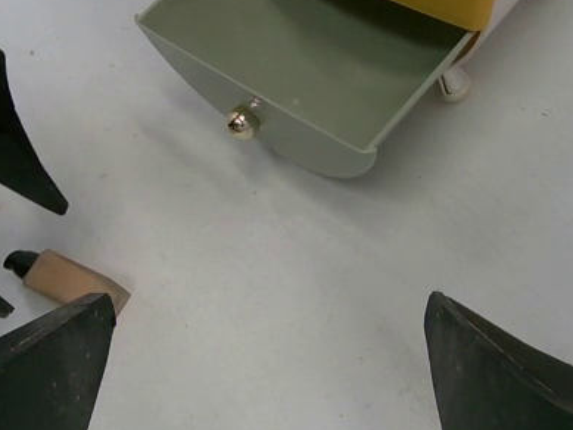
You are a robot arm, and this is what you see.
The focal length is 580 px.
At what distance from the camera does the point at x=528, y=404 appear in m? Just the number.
0.09
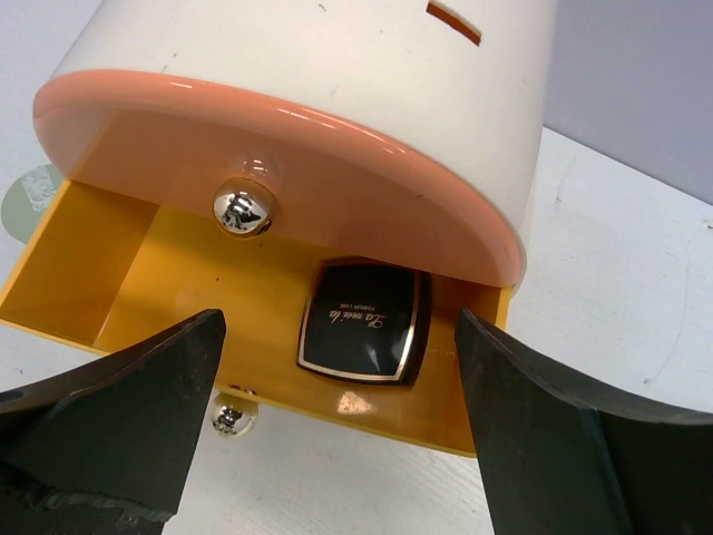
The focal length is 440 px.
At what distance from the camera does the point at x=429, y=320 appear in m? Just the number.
0.24
